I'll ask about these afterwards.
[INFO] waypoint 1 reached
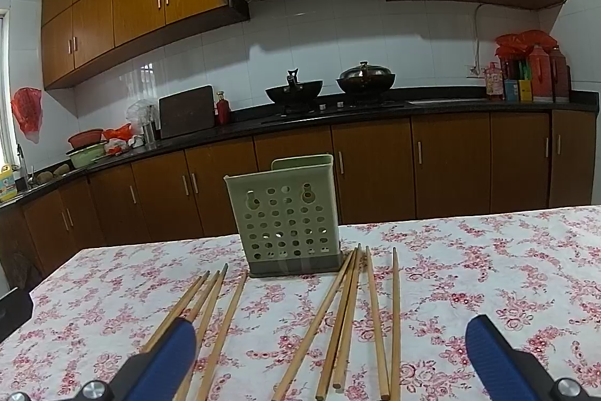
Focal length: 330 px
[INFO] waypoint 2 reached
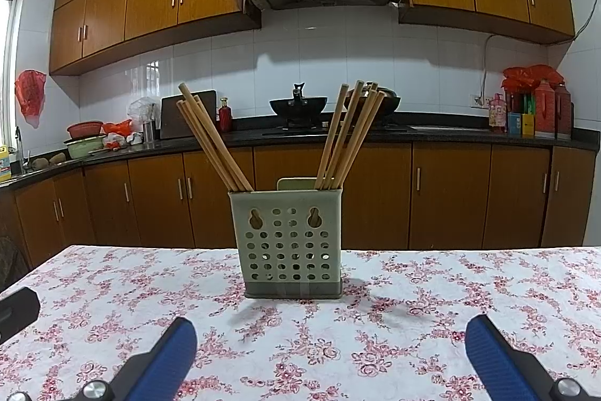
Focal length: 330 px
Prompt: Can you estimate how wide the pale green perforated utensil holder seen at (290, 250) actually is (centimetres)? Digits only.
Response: 12.7

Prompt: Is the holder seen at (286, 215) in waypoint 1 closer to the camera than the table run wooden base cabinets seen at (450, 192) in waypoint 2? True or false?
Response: True

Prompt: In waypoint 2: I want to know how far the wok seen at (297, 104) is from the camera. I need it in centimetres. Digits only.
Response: 155.9

